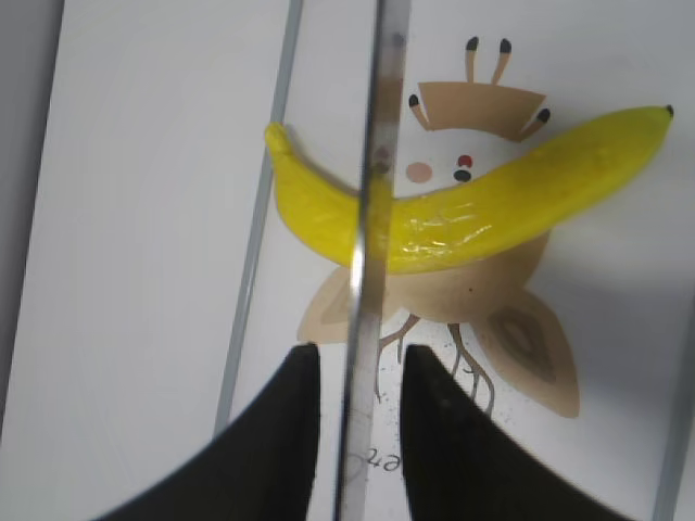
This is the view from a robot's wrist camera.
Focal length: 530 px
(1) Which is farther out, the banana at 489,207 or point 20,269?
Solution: Point 20,269
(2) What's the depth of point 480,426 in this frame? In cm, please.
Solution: 8.5 cm
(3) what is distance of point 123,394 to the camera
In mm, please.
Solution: 331 mm
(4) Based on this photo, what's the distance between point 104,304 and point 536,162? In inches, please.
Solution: 10.6 in
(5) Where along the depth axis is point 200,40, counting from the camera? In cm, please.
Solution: 31.8 cm
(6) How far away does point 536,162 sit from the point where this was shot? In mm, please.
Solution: 221 mm
